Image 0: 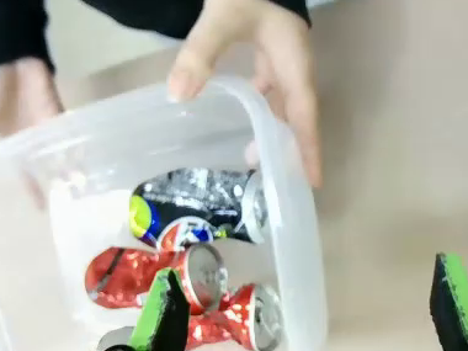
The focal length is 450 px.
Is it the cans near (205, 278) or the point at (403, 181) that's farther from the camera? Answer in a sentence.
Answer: Between the cans near (205, 278) and the point at (403, 181), the greater distance from the camera belongs to the point at (403, 181).
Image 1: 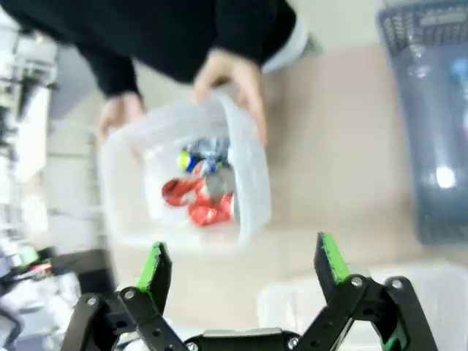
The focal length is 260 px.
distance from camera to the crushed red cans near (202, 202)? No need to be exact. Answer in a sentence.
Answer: The crushed red cans near (202, 202) lies at roughly 40 centimeters from the camera.
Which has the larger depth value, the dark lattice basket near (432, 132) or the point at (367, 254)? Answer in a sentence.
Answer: In terms of distance to the camera, between the dark lattice basket near (432, 132) and the point at (367, 254) the larger belongs to the point at (367, 254).
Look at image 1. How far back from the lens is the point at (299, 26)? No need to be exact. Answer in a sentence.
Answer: The camera is separated from the point at (299, 26) by 51 centimeters.
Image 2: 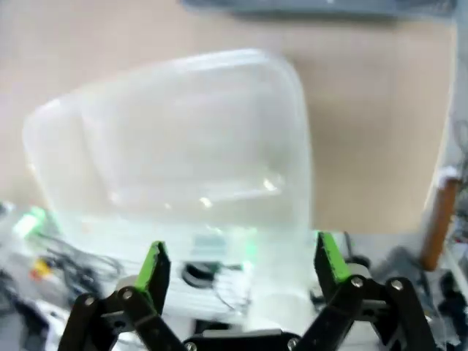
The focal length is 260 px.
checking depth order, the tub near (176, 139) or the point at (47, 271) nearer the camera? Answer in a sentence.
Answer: Between the point at (47, 271) and the tub near (176, 139), the nearer to the camera turns out to be the tub near (176, 139).
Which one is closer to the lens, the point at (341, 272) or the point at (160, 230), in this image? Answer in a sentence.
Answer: For the point at (341, 272) versus the point at (160, 230), closer to the camera is the point at (341, 272).
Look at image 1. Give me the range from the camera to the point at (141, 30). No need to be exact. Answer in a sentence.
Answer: Along the camera's viewing axis, the point at (141, 30) is 38 centimeters out.
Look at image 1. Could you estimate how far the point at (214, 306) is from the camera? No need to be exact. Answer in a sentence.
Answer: Along the camera's viewing axis, the point at (214, 306) is 57 centimeters out.
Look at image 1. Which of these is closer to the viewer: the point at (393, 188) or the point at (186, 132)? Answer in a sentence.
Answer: Of the point at (393, 188) and the point at (186, 132), nearest the camera position is the point at (393, 188).
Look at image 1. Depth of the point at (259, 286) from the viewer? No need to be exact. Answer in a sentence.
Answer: The z-distance from the camera to the point at (259, 286) is 50 centimeters.
